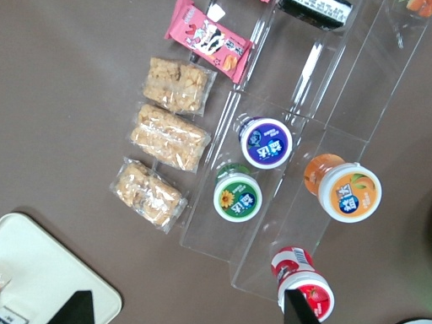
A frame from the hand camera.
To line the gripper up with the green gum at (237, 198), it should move 4 cm to the right and 1 cm up.
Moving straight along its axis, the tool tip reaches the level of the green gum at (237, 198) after 21 cm.
